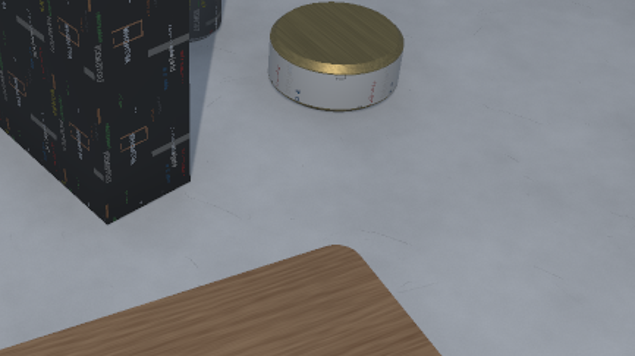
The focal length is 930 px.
Tell me the distance from the viewpoint to point (156,22).
(a) 297 mm
(b) 444 mm
(c) 665 mm
(d) 994 mm
b
Give the 3D distance separating point (164,182) and the can located at (335,56).
(a) 535 mm
(b) 341 mm
(c) 139 mm
(d) 217 mm
c
Work out how far the can located at (335,56) is from the camera's viewpoint.
(a) 1145 mm
(b) 577 mm
(c) 4518 mm
(d) 2274 mm
b
Estimate the true distance between point (184,178) and point (374,84).
(a) 138 mm
(b) 85 mm
(c) 32 mm
(d) 52 mm
a
